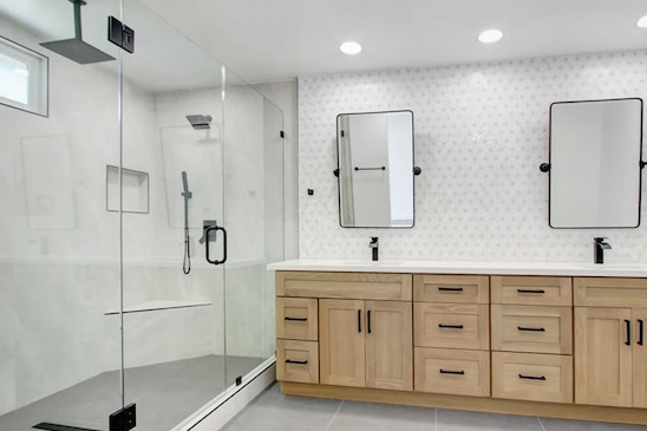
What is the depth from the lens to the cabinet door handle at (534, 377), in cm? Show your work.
Edge pixels: (518, 376), (546, 378)
Actual size across the line of sight ≈ 17.2 cm
Size in the image = √((546 - 518)² + (378 - 376)²) = 28 px
Focal length ≈ 370 px
Distance = focal length · actual size / size in the image = 370 · 17.2 / 28 = 227.3 cm
